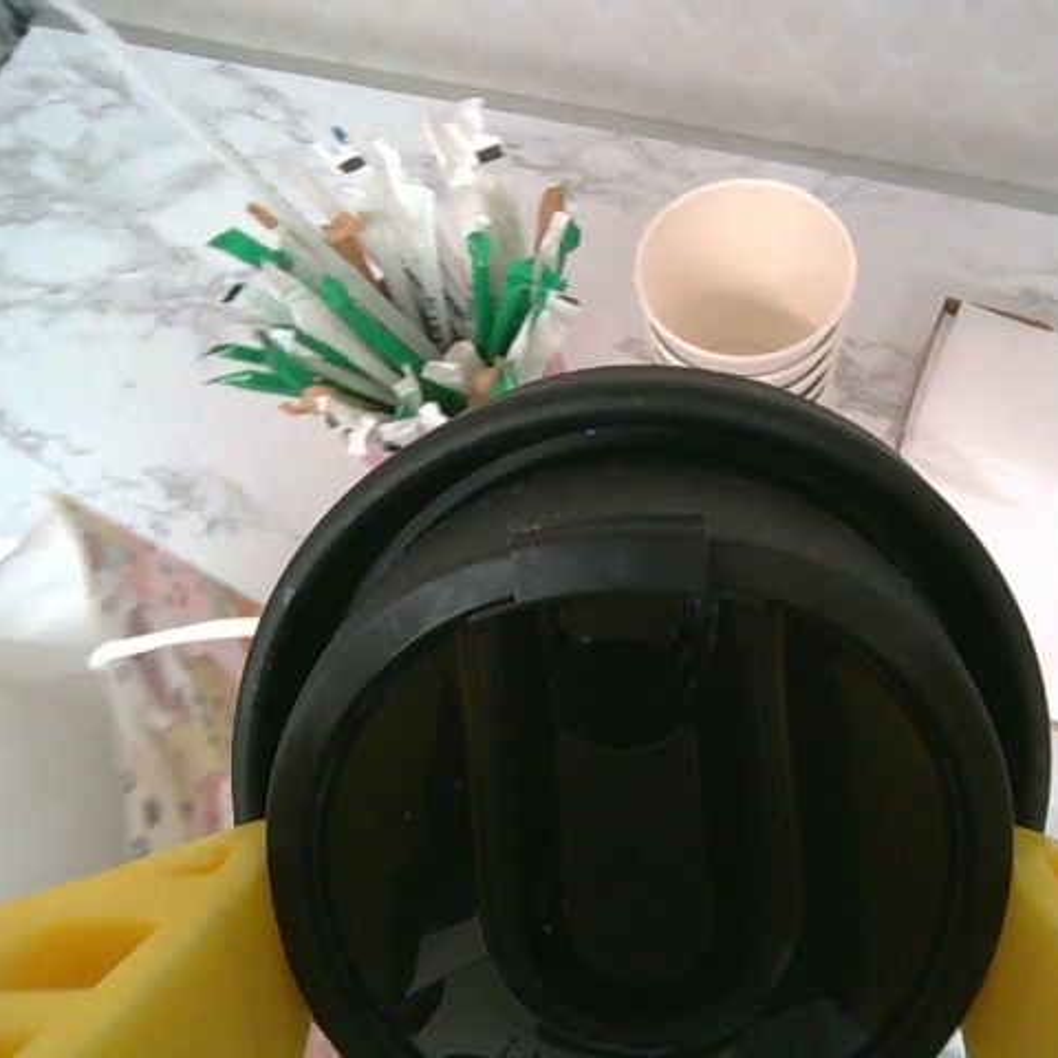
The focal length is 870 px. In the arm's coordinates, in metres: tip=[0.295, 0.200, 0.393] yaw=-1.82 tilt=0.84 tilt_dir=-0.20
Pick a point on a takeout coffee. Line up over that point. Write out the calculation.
Takeout coffee: pixel (642, 750)
Spot straight below the gripper: (634, 866)
Offset right in the image ≈ 0.001 m
Offset up in the image ≈ 0.011 m
Image right, in the arm's axes = (cos(yaw), sin(yaw)) = (cos(-1.82), sin(-1.82)) = (-0.247, -0.969)
Image up, in the arm's axes = (-sin(yaw), cos(yaw)) = (0.969, -0.247)
Move = offset right * image right + offset up * image up = 0.001 * (-0.247, -0.969) + 0.011 * (0.969, -0.247) = (0.010, -0.004) m
New position = tip + move = (0.295, 0.200) + (0.010, -0.004) = (0.305, 0.196) m
Length of the move = sqrt(0.010^2 + (-0.004)^2) = 0.011 m
Lined up to begin with (within 0.02 m)? 0.011 < 0.02, so yes
